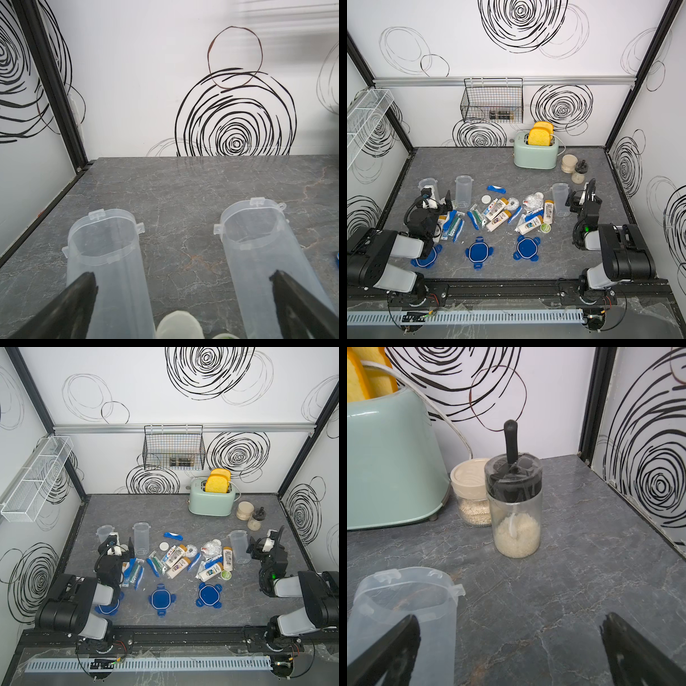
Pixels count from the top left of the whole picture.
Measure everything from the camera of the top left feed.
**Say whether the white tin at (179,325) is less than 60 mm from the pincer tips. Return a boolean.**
false

